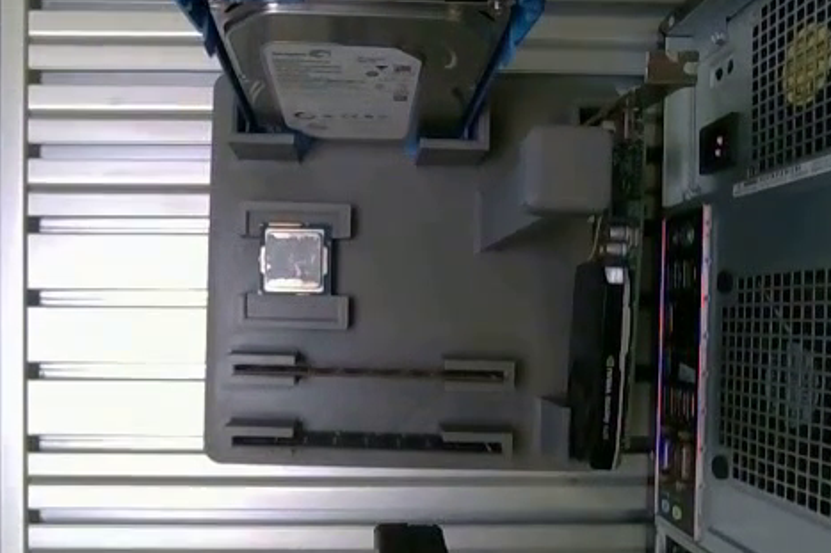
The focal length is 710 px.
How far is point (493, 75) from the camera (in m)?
0.276
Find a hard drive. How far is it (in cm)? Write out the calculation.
Position in the image: (346, 47)
Opposite edges: (198, 29), (514, 52)
Span in the image = √((514 − 198)² + (52 − 29)²) = 317 px
True span ≈ 11.2 cm
Distance from the camera = focal length × true span ÷ span in the image = 710 × 11.2 ÷ 317 = 25.1 cm
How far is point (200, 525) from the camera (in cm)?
37.9
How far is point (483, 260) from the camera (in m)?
0.371
